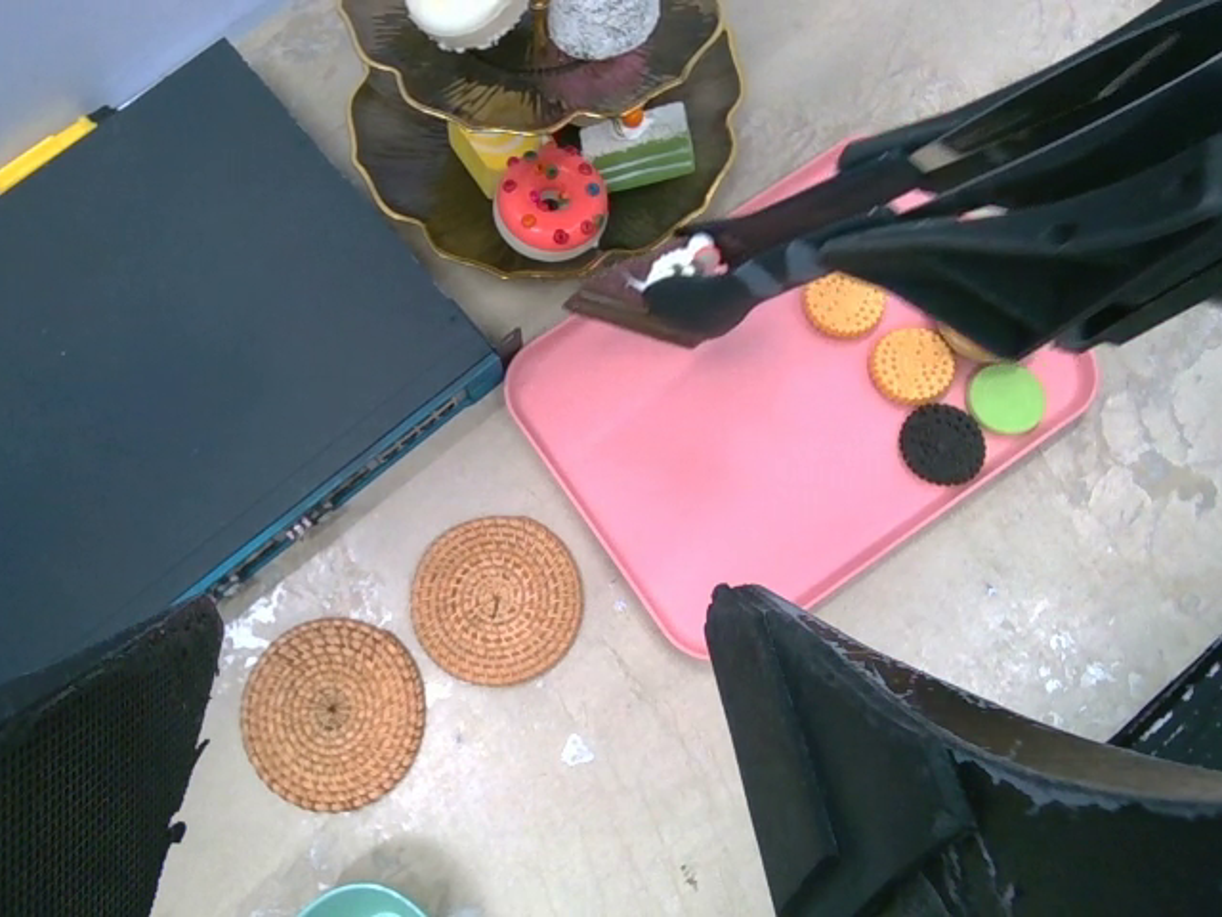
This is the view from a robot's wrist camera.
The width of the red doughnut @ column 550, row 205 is 7 cm.
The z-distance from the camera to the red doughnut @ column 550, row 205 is 48 cm.
